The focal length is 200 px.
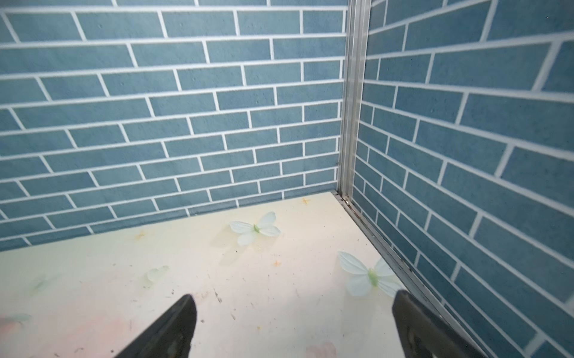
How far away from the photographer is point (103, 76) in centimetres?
36.1

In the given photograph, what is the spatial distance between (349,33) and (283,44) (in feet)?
0.470

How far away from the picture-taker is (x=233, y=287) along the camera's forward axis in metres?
0.322

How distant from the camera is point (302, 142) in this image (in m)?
0.509

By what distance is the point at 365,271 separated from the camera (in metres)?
0.336

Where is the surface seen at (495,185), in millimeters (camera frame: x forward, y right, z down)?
(227, 230, -3)

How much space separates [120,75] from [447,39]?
1.710ft

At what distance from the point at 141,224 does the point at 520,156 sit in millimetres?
684

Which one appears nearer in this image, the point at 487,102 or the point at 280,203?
the point at 487,102

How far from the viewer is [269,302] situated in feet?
0.982

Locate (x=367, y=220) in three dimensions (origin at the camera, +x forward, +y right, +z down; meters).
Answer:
(0.518, 0.193, 0.078)

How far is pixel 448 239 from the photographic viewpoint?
29.6cm

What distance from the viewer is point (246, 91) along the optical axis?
0.428m

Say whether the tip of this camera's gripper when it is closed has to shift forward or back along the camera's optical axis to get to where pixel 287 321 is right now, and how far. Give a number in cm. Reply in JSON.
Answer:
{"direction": "forward", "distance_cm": 18.1}

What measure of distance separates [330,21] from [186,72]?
0.306 m

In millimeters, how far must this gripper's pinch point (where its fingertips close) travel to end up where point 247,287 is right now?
257

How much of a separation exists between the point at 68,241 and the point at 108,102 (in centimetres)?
29.9

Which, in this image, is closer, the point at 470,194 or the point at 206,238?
the point at 470,194

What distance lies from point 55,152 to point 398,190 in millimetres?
667

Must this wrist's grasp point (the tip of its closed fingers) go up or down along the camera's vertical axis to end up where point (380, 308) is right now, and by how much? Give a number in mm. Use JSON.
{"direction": "down", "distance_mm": 109}

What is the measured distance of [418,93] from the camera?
0.313 m

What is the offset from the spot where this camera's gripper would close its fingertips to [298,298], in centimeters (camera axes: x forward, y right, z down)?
(20.9, 1.1, 10.5)

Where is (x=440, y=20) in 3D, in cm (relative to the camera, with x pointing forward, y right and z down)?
(26.6, 19.5, -20.7)

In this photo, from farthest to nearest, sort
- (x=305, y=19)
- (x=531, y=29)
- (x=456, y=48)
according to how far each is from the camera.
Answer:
(x=305, y=19)
(x=456, y=48)
(x=531, y=29)

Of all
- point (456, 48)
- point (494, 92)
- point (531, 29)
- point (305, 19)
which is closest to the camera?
point (531, 29)

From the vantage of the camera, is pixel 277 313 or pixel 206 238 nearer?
pixel 277 313

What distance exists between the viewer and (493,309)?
0.249 m
